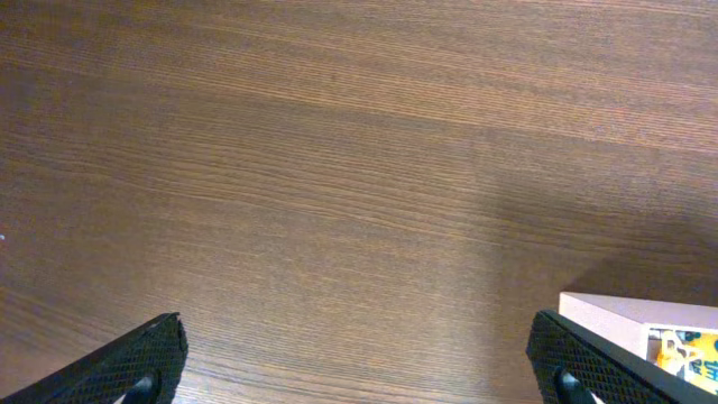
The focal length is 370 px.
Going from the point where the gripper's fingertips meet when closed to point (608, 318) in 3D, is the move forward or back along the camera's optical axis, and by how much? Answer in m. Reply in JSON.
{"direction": "forward", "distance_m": 0.155}

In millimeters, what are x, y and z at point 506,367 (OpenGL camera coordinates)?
(128, -144, -318)

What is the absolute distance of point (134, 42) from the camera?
0.370 meters

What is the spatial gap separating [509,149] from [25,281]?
490 millimetres

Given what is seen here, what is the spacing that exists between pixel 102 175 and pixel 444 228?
1.119 ft

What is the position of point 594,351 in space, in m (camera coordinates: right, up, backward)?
(0.046, -0.029, -0.071)

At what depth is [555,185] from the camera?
32.5 cm

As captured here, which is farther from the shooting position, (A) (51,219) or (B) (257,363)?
(A) (51,219)

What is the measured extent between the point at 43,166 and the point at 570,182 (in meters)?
0.516

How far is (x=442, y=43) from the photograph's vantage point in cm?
34.3

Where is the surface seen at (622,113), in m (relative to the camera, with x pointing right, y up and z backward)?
(0.235, 0.080, -0.325)

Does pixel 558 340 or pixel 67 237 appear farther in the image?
pixel 67 237

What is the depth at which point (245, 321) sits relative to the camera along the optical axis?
340 millimetres

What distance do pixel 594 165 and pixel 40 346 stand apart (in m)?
0.554

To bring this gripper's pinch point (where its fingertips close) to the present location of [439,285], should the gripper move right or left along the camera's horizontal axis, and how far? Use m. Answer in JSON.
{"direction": "right", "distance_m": 0.071}

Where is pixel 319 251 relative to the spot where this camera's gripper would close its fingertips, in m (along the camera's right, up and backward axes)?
(-0.038, -0.012, -0.244)

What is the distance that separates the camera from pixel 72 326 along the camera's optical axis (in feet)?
1.163

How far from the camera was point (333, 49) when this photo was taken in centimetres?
35.2

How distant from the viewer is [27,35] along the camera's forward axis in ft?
1.250

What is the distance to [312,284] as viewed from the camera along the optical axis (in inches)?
13.28

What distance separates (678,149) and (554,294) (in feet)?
0.553

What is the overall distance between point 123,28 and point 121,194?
173 mm

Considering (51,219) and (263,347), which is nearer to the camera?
(263,347)

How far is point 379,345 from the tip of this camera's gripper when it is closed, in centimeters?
25.2

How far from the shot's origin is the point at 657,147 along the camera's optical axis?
1.050ft

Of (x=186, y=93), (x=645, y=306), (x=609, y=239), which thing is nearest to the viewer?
(x=645, y=306)

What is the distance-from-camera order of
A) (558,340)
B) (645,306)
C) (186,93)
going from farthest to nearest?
(186,93), (645,306), (558,340)
